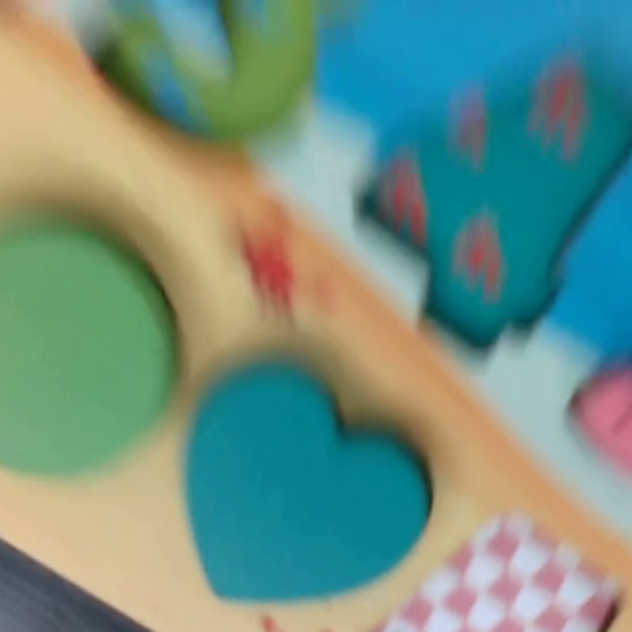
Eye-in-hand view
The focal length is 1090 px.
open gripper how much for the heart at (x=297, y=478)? ~3.6cm
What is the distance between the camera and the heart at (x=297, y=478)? ~16.4cm
